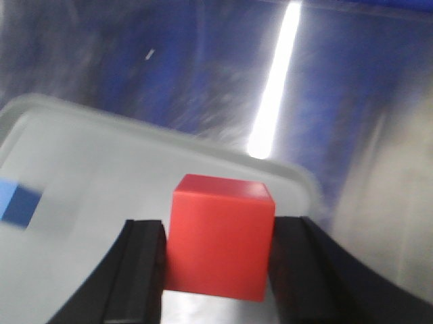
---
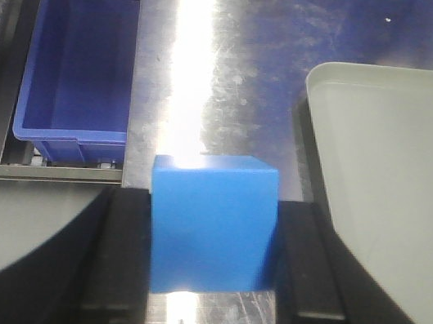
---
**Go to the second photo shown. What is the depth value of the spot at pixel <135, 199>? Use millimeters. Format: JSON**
{"result_mm": 115}

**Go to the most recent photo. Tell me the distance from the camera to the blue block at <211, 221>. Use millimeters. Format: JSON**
{"result_mm": 108}

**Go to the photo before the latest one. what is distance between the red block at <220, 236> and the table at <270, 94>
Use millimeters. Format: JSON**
{"result_mm": 275}

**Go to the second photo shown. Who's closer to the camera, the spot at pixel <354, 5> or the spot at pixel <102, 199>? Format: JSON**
{"result": "spot at pixel <102, 199>"}

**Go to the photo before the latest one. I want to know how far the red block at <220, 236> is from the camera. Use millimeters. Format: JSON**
{"result_mm": 104}

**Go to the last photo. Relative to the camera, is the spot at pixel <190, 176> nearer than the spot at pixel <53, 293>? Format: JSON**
{"result": false}

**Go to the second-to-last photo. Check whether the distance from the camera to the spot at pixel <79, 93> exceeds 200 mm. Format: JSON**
{"result": true}

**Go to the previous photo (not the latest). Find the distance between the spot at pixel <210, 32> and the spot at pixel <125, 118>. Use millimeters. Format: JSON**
{"result_mm": 146}

